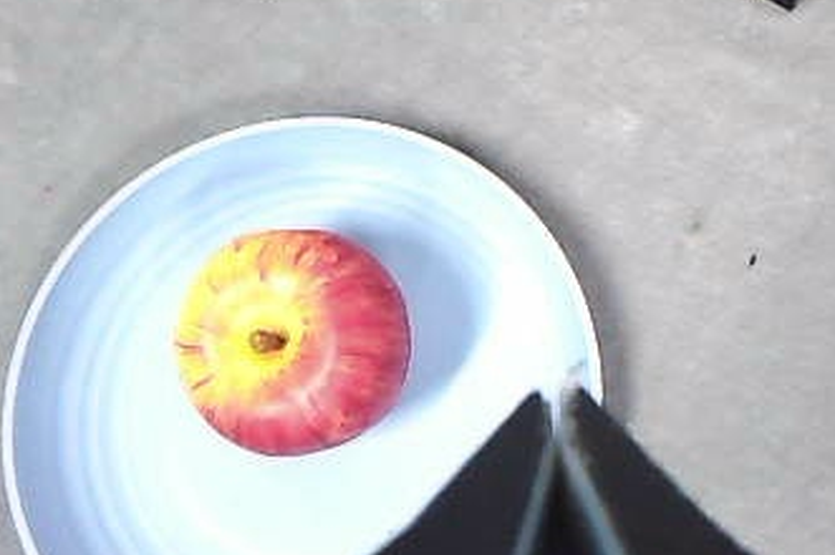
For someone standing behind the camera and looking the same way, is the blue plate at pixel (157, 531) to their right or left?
left
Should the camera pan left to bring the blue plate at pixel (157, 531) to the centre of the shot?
yes
